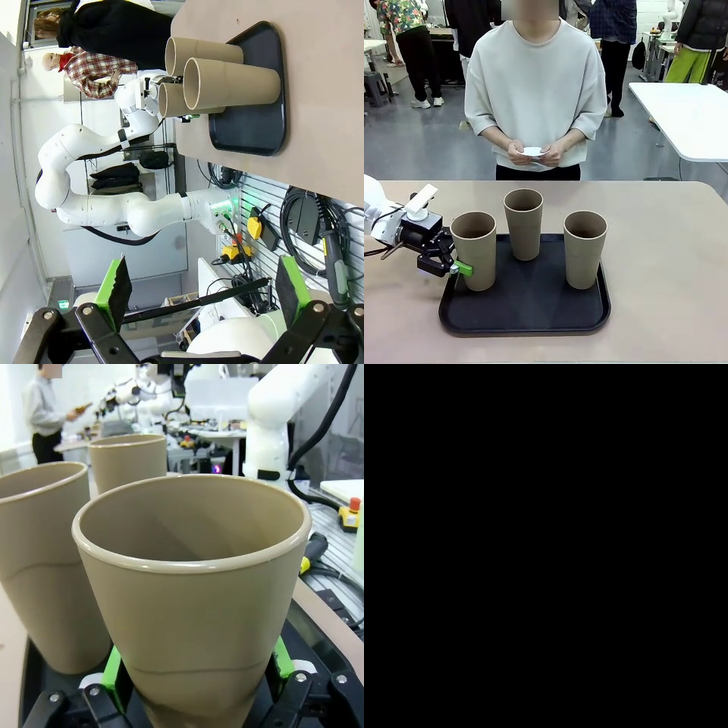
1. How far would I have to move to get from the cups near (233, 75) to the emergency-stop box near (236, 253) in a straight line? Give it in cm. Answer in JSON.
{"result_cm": 65.0}
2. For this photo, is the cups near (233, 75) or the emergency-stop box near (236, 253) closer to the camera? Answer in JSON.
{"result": "cups"}
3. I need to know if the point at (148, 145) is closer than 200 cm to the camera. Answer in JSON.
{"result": false}
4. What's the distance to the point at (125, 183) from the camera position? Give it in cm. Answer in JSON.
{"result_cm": 398.4}
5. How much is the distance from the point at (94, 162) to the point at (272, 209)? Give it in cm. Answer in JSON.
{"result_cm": 368.8}
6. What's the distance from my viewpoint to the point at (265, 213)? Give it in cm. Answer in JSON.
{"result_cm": 80.5}
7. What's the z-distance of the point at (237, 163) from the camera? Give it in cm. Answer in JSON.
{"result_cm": 64.6}
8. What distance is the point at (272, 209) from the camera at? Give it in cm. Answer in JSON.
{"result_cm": 77.1}
